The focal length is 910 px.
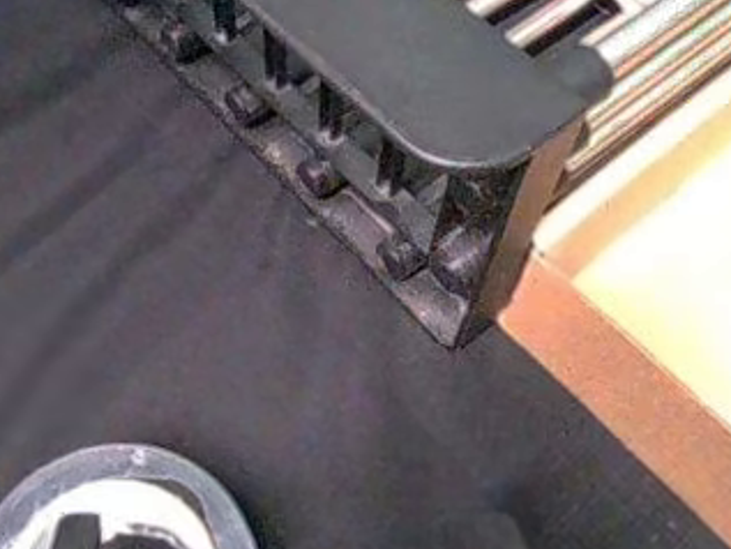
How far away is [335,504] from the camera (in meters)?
0.21

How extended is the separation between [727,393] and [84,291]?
16.1 cm

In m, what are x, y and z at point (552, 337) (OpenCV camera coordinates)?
(0.043, 0.015, 0.219)

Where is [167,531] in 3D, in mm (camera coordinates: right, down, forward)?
(-44, 57, 196)

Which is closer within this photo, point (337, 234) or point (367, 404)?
point (367, 404)

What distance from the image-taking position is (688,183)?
0.843 feet

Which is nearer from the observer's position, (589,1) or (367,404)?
(367,404)

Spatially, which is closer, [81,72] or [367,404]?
[367,404]

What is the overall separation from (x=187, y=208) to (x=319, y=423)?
0.07 metres

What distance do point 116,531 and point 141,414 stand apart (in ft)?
0.10

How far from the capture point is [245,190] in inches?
9.91

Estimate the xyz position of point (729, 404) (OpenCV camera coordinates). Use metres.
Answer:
(0.085, 0.031, 0.226)

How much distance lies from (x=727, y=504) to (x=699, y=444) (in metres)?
0.02

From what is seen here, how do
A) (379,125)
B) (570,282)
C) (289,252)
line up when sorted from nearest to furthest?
1. (379,125)
2. (570,282)
3. (289,252)

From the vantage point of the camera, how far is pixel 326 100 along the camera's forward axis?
9.01 inches

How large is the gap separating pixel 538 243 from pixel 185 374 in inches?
3.55

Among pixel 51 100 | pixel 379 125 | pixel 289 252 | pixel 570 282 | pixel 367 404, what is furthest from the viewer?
pixel 51 100

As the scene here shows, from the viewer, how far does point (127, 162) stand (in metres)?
0.25

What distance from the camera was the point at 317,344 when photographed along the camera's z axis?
0.23 meters

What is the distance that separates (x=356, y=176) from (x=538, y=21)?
7.9 cm

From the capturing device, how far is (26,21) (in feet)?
0.92

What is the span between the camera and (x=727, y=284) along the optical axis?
0.795 feet

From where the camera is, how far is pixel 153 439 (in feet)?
0.70
